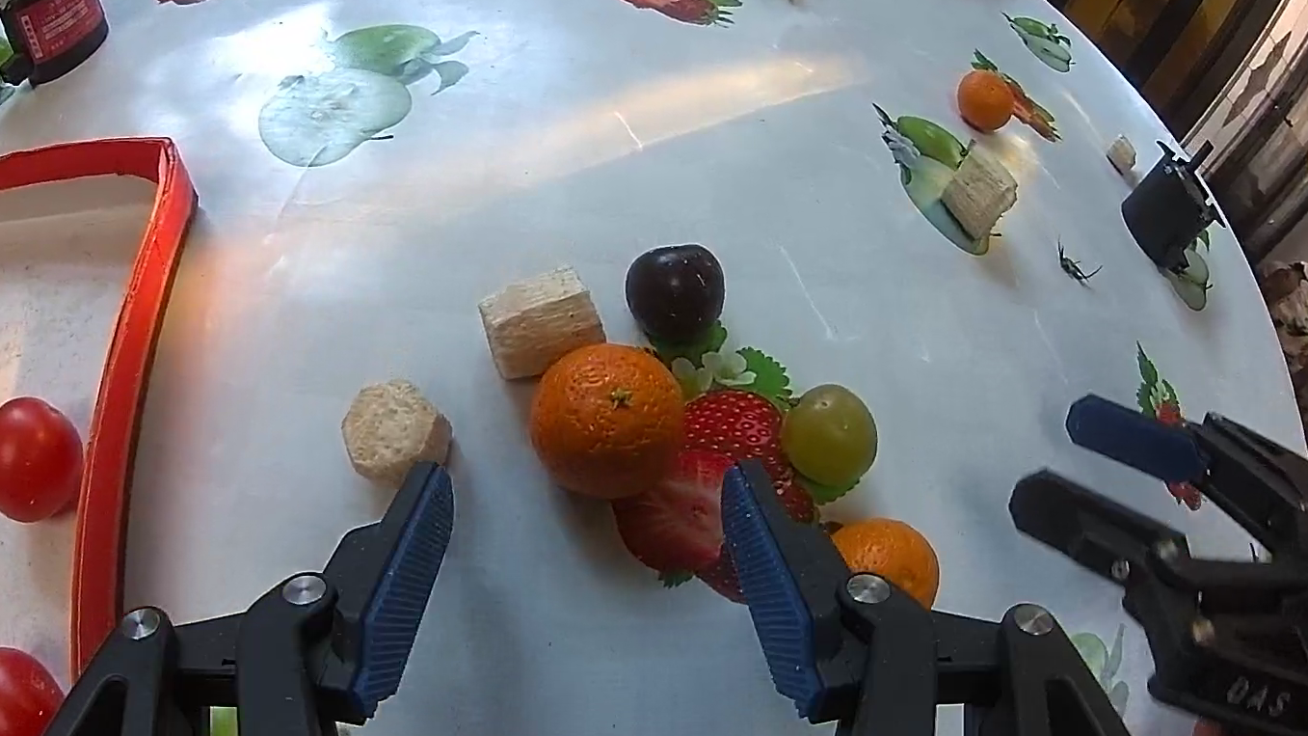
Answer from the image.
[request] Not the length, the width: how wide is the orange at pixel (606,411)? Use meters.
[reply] About 0.034 meters
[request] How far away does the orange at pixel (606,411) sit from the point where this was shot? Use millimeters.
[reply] About 125 millimeters
